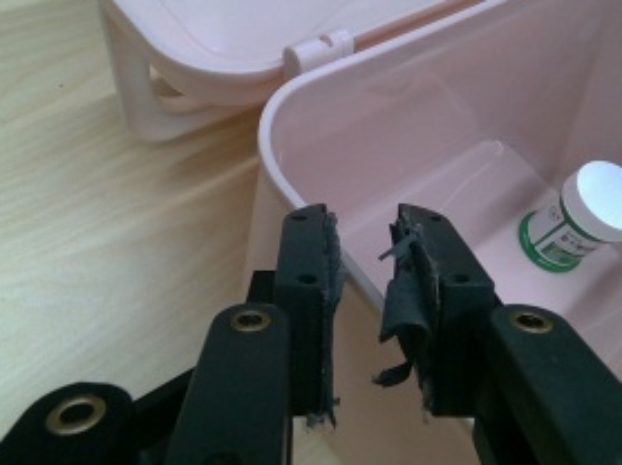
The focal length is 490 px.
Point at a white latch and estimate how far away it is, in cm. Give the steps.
Pixel: (330, 48)
Edge pixels: (285, 64), (352, 37)
Apparent span = sqrt((352 - 285)^2 + (64 - 37)^2) = 72 px
Physical span ≈ 2.1 cm
Distance from the camera = focal length * physical span / apparent span = 490 * 2.1 / 72 = 14.3 cm
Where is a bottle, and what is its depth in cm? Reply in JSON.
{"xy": [596, 213], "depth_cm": 22.7}
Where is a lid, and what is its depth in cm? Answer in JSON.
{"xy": [218, 10], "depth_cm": 18.8}
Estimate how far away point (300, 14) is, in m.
0.195
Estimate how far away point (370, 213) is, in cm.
26.2
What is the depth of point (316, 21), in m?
0.190
